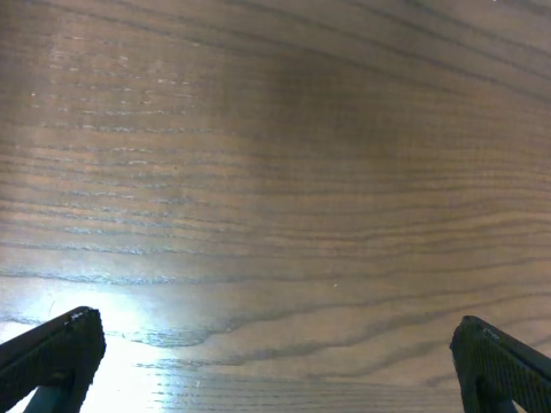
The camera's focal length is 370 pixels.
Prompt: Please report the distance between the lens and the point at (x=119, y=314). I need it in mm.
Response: 219 mm, roughly.

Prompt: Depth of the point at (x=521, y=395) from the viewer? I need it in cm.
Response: 7.0 cm.

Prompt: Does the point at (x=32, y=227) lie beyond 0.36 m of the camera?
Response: Nope.

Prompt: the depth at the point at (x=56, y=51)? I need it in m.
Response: Its depth is about 0.207 m.

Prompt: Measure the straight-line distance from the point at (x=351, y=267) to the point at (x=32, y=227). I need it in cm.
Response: Just about 19.0 cm.

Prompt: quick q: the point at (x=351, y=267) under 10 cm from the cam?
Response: Nope.

